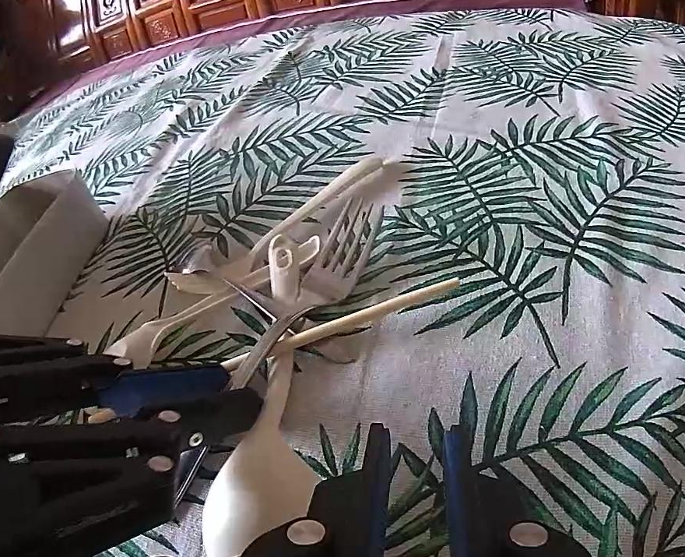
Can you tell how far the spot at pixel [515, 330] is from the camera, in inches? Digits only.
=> 7.6
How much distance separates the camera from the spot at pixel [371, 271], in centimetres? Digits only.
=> 23.7
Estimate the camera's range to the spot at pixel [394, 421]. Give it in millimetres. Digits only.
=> 178
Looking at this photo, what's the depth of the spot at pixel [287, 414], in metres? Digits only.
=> 0.193
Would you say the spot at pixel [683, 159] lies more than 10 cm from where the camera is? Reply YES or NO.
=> YES
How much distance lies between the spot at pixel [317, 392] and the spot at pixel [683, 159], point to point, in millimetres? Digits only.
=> 266
